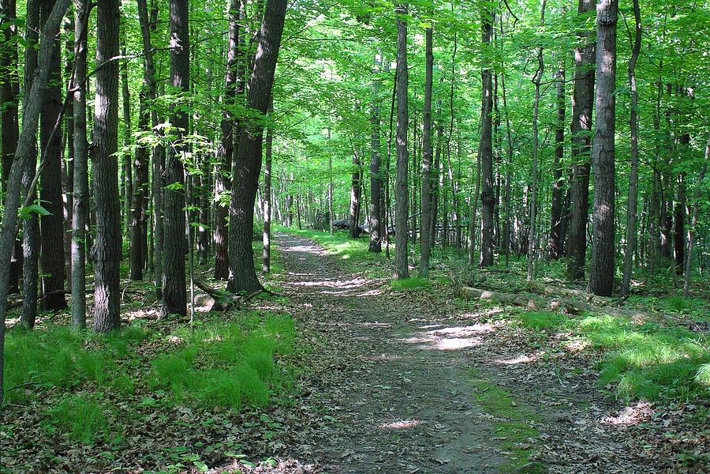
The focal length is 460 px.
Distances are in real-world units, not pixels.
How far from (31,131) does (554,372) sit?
6603 mm

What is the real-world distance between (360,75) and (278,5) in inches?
286

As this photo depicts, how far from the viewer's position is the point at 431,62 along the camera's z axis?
13.3 meters

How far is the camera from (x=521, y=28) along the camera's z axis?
16.2 m

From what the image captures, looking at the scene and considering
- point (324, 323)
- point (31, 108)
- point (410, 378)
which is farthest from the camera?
point (324, 323)

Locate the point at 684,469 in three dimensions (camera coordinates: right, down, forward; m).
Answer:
(2.72, 1.92, 3.79)

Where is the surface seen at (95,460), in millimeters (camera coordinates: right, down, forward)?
(-2128, 1831, 3760)

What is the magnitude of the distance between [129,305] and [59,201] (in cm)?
270

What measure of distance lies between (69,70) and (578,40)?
1202 centimetres

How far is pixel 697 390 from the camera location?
492 centimetres

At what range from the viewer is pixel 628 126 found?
17672 millimetres

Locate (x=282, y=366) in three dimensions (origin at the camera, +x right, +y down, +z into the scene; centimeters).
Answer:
(-104, 185, 654)

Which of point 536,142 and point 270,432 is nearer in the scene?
point 270,432

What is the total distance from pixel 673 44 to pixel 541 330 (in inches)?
359

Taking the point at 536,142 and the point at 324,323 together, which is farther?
the point at 536,142

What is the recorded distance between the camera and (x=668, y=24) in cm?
1075

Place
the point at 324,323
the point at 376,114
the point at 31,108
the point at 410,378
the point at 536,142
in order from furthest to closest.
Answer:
the point at 376,114 > the point at 536,142 > the point at 324,323 > the point at 410,378 > the point at 31,108

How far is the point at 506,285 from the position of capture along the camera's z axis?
39.6 ft

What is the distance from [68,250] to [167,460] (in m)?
8.08

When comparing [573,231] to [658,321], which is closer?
[658,321]

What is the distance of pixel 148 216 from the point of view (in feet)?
56.9

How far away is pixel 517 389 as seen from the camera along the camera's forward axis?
6098 millimetres

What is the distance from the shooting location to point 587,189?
1359cm
